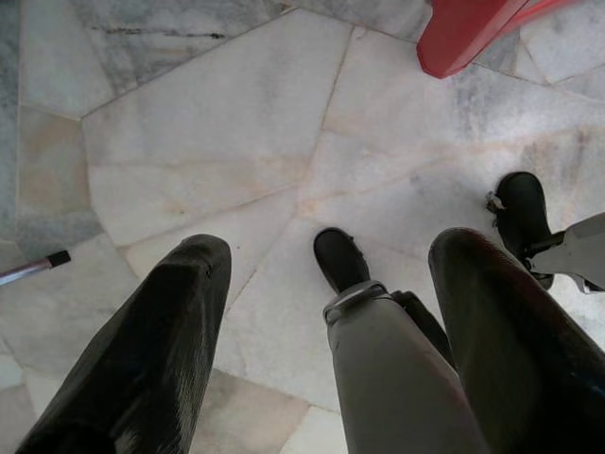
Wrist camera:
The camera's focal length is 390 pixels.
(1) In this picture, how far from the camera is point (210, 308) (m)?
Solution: approximately 0.081 meters
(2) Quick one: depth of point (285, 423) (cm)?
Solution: approximately 71.4 centimeters
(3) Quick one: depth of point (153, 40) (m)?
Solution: approximately 0.635 meters
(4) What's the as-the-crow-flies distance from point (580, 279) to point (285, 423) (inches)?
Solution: approximately 21.3 inches
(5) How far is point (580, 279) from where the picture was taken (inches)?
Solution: approximately 18.0 inches
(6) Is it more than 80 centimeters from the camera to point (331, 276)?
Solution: nope
